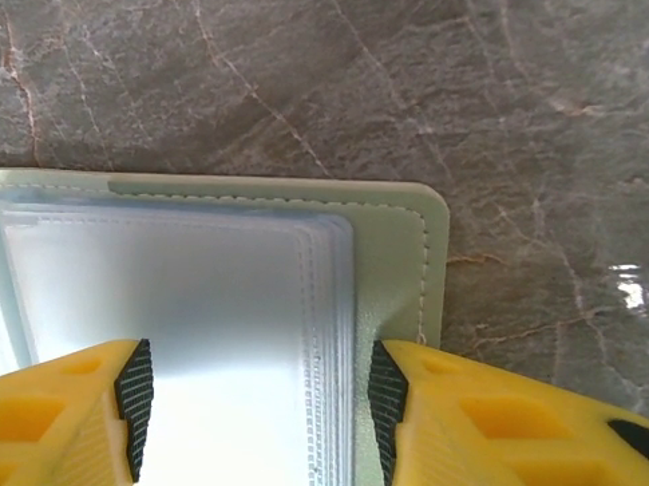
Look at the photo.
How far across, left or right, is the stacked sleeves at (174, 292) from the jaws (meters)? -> Relative to the jaws, the side-to-side position of the stacked sleeves at (174, 292) is 0.016 meters left.
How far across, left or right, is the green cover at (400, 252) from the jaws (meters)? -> Relative to the jaws, the side-to-side position of the green cover at (400, 252) is 0.023 meters right.
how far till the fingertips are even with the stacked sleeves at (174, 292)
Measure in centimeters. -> Along where the gripper points, the separation between its tips and the stacked sleeves at (174, 292) is 0.9 centimeters.
